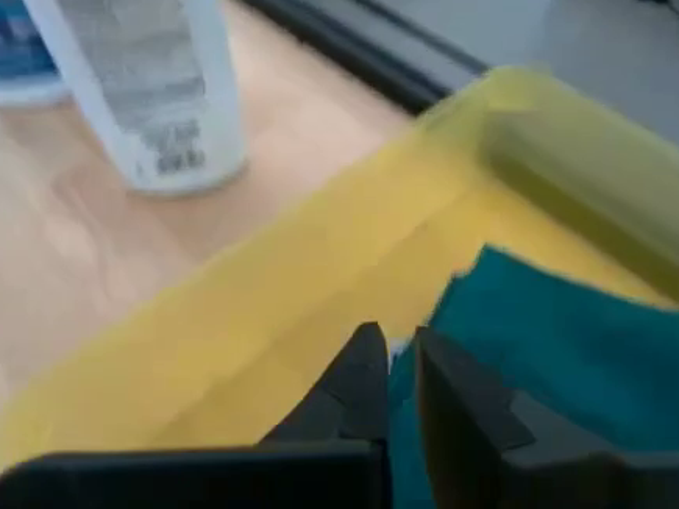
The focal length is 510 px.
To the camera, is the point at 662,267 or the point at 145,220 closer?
the point at 662,267

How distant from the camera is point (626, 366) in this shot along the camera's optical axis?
17.7 centimetres

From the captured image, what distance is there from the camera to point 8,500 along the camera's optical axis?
3.6 cm

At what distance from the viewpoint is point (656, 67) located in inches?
67.93

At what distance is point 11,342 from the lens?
9.15 inches

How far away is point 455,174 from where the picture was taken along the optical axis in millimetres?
261

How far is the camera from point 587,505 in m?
0.041

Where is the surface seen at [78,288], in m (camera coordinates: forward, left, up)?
(0.248, 0.126, -0.016)

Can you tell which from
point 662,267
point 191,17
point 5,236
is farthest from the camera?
point 5,236

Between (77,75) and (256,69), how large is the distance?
143mm

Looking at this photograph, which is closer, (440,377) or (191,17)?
(440,377)

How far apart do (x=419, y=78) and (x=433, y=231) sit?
4.18 inches

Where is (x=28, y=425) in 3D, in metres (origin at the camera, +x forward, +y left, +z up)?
(0.153, 0.093, -0.051)

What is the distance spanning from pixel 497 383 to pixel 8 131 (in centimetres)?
34.1

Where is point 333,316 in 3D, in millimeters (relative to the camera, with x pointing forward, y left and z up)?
(237, 3, -29)

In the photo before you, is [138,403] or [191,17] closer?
[138,403]

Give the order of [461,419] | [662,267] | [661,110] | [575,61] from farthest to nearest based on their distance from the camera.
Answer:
[575,61], [661,110], [662,267], [461,419]

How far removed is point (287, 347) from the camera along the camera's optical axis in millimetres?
228

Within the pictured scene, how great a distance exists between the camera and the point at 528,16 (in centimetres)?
193.1

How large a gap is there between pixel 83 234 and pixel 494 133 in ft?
0.722

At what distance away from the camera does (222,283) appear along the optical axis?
185 millimetres

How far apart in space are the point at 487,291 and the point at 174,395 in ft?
0.441

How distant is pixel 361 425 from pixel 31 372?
0.701 ft
